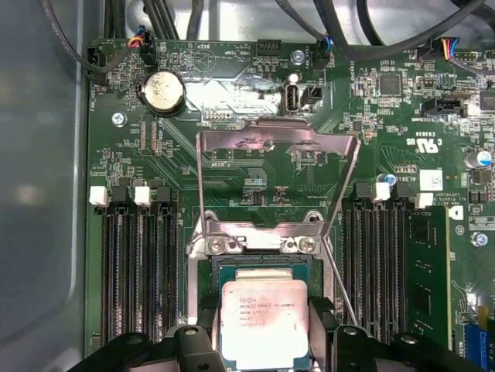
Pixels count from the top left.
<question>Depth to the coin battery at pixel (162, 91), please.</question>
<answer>approximately 15.7 cm</answer>
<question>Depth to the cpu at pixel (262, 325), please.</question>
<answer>approximately 15.0 cm</answer>
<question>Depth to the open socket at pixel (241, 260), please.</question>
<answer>approximately 15.6 cm</answer>
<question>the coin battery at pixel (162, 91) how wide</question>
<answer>approximately 2.4 cm</answer>
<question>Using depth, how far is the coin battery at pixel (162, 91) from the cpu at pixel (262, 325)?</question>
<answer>approximately 12.8 cm</answer>
